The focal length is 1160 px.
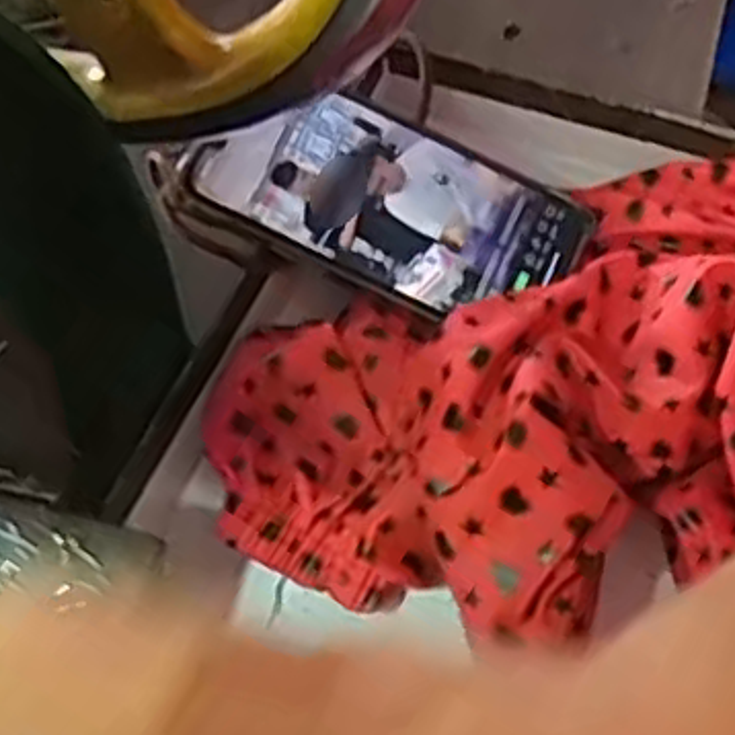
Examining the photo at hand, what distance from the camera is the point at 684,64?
1.649 feet

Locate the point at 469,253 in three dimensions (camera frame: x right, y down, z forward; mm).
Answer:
(38, -43, 437)

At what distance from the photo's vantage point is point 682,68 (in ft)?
1.646

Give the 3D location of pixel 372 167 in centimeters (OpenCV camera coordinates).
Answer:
(0.2, -7.6, 44.6)

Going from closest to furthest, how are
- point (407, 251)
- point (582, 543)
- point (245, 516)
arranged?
point (582, 543) < point (245, 516) < point (407, 251)

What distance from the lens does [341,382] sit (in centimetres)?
40.9

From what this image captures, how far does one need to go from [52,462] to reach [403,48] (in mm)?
218

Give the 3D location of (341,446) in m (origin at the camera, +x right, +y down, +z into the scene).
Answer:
(-0.009, 0.028, 0.410)

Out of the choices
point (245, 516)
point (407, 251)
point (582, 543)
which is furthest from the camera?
point (407, 251)

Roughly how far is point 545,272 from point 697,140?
0.263 feet

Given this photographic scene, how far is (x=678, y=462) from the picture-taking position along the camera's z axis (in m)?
0.377

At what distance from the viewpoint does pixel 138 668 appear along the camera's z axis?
0.598ft

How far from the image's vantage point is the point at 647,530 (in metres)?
0.403

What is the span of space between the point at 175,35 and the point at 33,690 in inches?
9.32

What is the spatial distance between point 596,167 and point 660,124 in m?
0.037

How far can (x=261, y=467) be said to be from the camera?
398mm

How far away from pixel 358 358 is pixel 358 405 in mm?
17

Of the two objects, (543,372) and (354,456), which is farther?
(354,456)

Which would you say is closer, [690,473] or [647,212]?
[690,473]

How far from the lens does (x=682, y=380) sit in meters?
0.376

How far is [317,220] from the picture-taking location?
436mm

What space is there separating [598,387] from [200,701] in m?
0.228

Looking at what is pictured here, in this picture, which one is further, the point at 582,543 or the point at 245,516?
the point at 245,516
